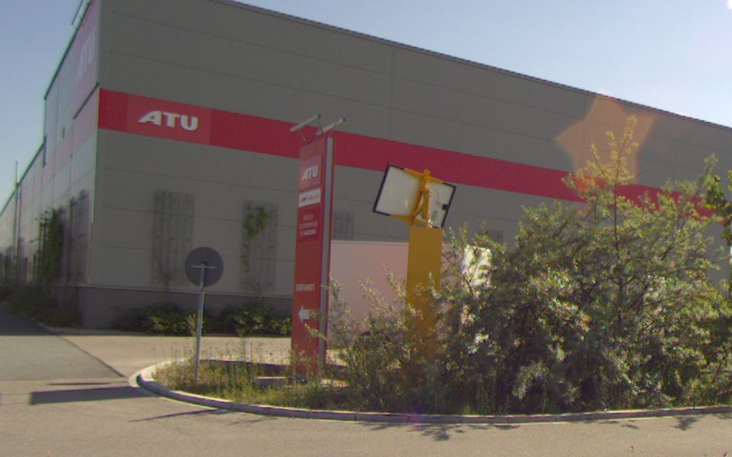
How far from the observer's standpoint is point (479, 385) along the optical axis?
10.2m

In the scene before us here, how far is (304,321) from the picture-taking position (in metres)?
12.5

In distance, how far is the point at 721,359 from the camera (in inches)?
421

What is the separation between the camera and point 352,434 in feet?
27.2

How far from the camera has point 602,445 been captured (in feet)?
25.6

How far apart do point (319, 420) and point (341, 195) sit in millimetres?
17201

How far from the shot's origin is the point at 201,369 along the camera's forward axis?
13.4 m

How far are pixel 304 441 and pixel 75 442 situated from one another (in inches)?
82.8

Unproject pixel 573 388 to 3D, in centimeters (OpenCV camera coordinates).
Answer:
(293, 216, 1106)

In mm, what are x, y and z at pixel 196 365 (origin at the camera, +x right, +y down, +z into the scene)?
(-2668, 2126, 13540)

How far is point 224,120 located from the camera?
24.7m

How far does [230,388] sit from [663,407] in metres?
5.84

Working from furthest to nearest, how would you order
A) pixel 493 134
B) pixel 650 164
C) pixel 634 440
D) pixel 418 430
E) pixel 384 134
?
pixel 650 164 > pixel 493 134 > pixel 384 134 > pixel 418 430 > pixel 634 440

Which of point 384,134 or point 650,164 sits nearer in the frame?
point 384,134

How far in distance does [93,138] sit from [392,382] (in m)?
15.0

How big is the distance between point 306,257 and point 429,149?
610 inches

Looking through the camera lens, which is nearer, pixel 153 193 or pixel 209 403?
pixel 209 403

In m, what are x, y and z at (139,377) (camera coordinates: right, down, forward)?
(-3.19, 2.06, 12.14)

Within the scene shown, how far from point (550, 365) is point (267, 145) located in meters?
16.1

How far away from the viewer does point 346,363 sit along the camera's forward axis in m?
11.2

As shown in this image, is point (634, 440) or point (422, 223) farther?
point (422, 223)

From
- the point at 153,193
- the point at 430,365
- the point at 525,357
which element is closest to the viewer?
the point at 430,365

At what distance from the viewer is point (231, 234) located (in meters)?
24.6
